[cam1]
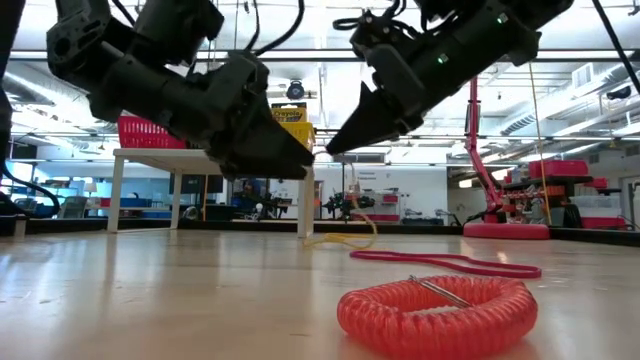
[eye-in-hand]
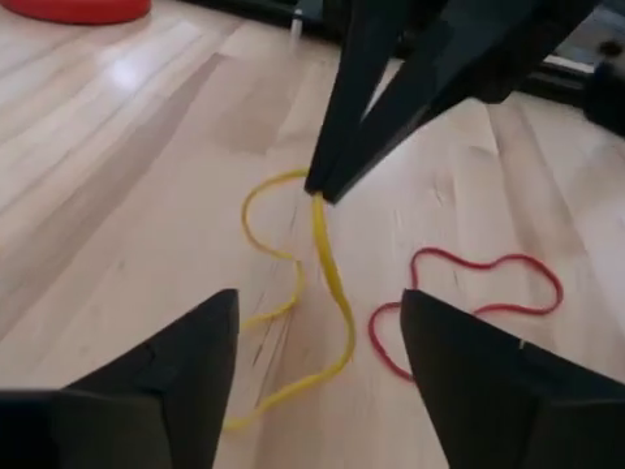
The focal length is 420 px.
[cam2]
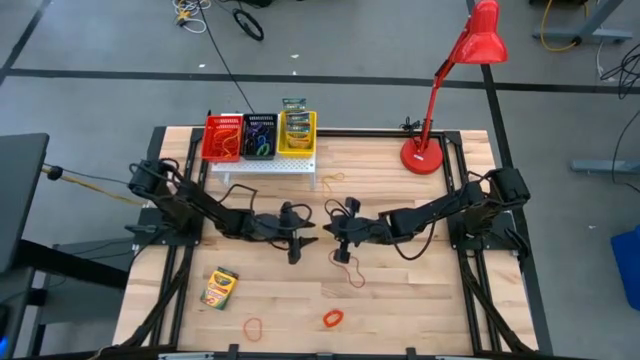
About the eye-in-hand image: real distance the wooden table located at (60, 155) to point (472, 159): 31cm
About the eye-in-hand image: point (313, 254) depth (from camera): 24cm
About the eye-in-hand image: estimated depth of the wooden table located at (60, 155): 25cm
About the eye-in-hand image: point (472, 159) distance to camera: 36cm
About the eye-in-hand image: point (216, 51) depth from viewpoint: 41cm
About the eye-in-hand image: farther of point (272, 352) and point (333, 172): point (272, 352)
